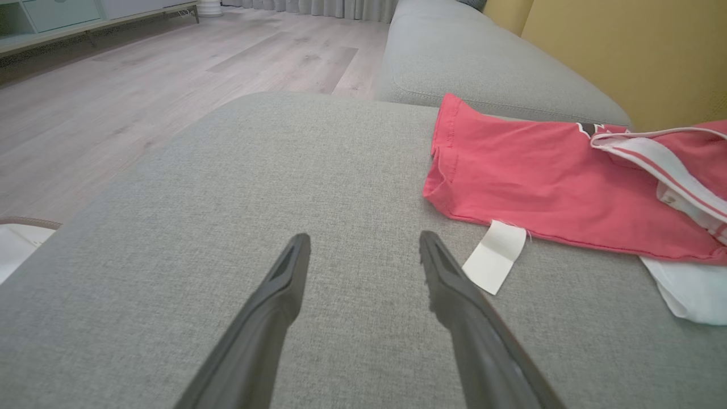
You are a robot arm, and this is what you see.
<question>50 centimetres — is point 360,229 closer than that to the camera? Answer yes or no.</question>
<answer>yes</answer>
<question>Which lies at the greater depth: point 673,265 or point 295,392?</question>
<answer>point 673,265</answer>
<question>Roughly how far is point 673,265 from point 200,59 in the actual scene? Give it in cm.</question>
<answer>210.3 centimetres</answer>
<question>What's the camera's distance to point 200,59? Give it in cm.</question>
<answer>161.9 centimetres</answer>
